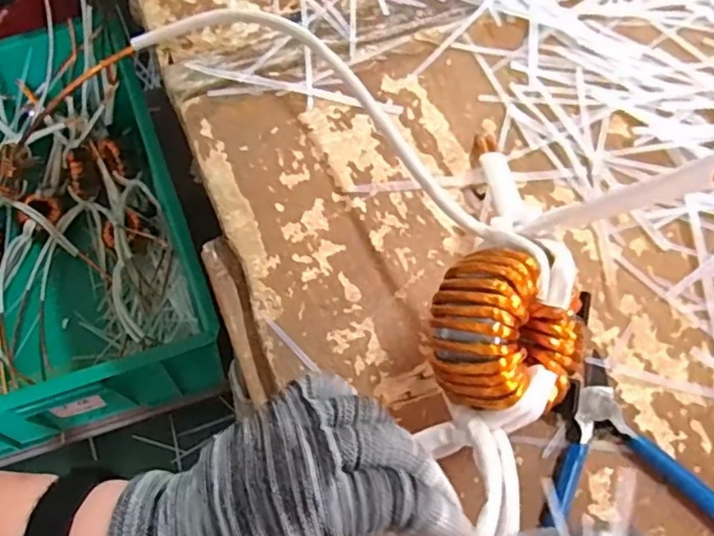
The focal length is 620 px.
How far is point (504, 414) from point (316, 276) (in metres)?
0.131

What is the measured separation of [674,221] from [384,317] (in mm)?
179

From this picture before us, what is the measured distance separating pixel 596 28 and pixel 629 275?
17.5 centimetres

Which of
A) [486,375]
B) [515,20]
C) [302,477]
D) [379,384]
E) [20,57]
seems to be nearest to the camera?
[302,477]

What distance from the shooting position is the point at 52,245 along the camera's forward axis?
36.50 inches

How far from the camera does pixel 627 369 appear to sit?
0.365 meters

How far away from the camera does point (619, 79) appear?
0.443 meters

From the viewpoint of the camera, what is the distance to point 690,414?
0.360 metres

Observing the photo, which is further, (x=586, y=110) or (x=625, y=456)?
(x=586, y=110)

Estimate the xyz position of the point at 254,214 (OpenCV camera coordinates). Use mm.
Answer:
(-64, -31, 372)

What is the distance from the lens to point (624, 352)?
0.369 metres

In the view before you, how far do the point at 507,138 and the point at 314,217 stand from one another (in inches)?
5.21

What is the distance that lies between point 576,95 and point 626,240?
0.329 ft

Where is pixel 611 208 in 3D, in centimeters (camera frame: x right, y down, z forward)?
(9.9, -2.2, 27.9)

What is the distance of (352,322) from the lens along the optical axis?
1.159 feet

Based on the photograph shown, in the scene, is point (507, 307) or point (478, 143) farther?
point (478, 143)

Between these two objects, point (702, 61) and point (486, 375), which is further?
point (702, 61)

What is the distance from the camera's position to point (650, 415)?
357 mm

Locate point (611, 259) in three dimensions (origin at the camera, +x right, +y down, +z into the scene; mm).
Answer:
(141, -2, 391)

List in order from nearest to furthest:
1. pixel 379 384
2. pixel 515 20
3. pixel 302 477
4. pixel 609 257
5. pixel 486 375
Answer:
pixel 302 477
pixel 486 375
pixel 379 384
pixel 609 257
pixel 515 20

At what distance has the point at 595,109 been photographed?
43.1 centimetres

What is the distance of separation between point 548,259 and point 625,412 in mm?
114

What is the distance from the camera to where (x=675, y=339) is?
0.378m
